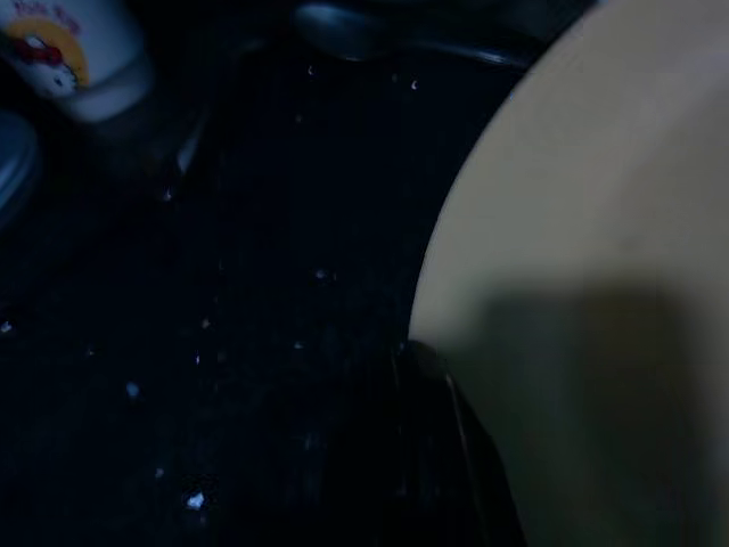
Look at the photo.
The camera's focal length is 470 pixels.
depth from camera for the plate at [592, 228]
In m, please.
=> 0.107 m
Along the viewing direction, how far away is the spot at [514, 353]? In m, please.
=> 0.103 m
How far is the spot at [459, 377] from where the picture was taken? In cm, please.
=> 9.7 cm
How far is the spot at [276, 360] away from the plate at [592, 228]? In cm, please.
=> 10.9 cm
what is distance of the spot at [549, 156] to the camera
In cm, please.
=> 10.5 cm
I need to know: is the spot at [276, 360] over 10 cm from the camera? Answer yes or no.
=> Yes
